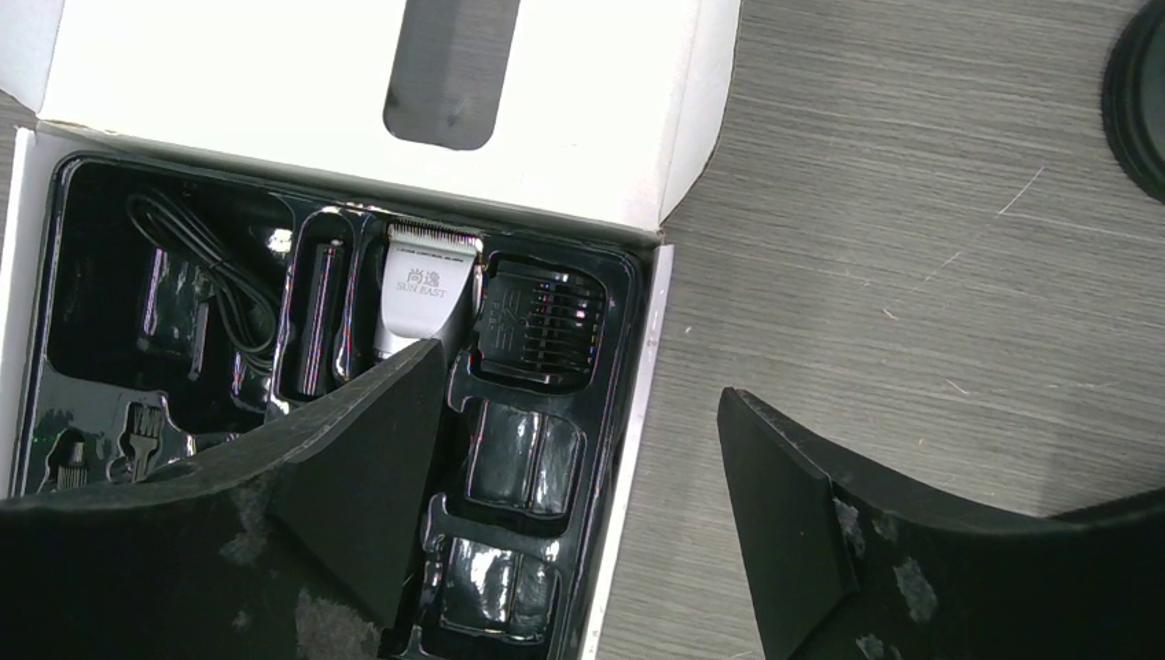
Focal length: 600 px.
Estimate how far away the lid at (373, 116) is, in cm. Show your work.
True span ≈ 27.5 cm
Edges: (39, 116), (721, 116)
Span in pixels = 721 − 39 = 682 px
Distance from the camera = focal length × true span ÷ span in pixels = 600 × 27.5 ÷ 682 = 24.2 cm
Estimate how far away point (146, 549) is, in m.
0.052
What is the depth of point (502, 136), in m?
0.230
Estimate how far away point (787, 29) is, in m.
0.278
